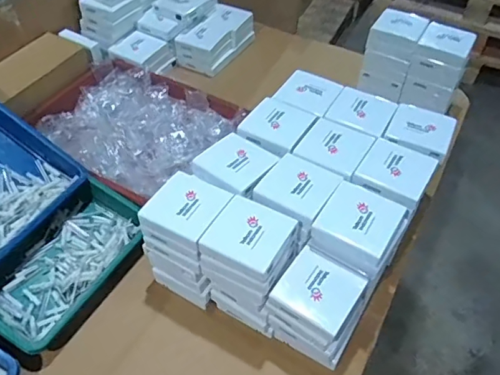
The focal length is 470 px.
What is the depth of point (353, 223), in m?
0.540
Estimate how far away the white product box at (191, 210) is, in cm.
57.1
